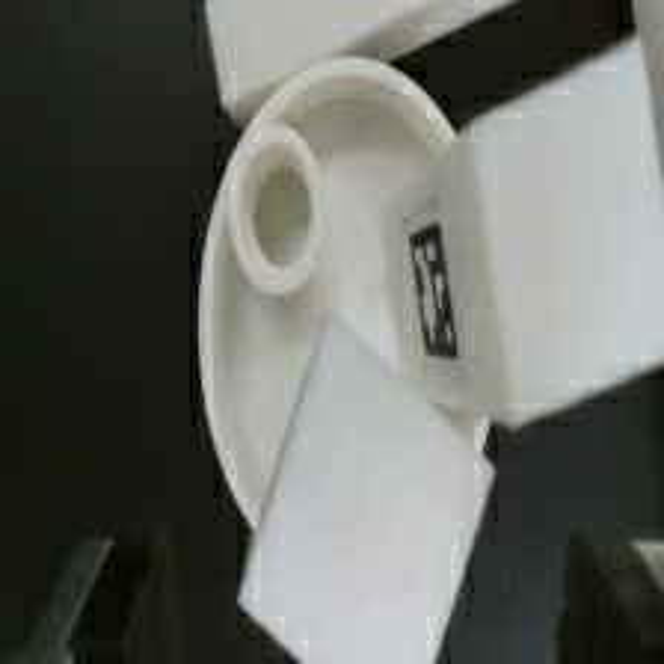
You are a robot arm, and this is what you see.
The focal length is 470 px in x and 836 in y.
The range from the camera to the spot at [84, 75] is 188 mm.
The spot at [594, 45] has a depth from the camera of 179 mm.
From where the picture was taken, the spot at [523, 268] is about 96 mm away.
